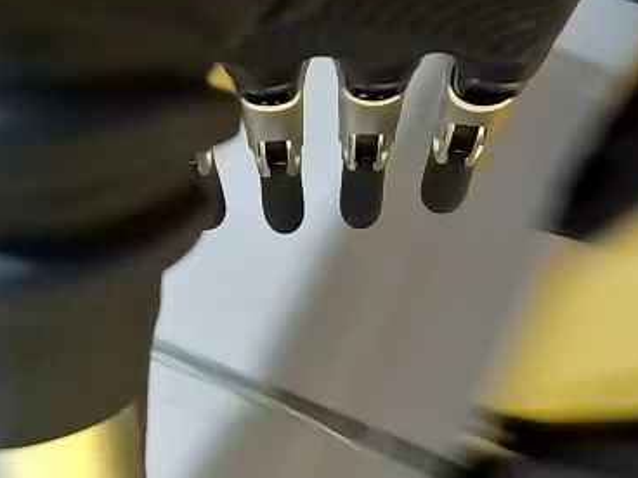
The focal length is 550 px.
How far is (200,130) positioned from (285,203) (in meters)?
0.115

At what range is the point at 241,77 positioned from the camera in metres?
0.128

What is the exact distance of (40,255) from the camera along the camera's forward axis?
5.6 centimetres

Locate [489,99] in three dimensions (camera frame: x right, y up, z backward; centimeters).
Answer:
(3.8, 3.0, -12.6)

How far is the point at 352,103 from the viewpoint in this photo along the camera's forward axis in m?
0.158

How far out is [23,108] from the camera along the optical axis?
0.163 ft

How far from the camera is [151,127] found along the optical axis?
0.057 m

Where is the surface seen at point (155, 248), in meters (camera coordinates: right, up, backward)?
(-0.018, -0.001, -0.062)

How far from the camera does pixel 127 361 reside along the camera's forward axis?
0.222 ft

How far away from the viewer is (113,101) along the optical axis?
0.178ft

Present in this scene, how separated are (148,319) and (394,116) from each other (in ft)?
0.387

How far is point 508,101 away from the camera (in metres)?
0.126

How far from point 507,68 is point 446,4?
0.023 m

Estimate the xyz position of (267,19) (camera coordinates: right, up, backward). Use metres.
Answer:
(-0.006, 0.026, -0.069)

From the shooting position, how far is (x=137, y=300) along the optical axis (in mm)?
64
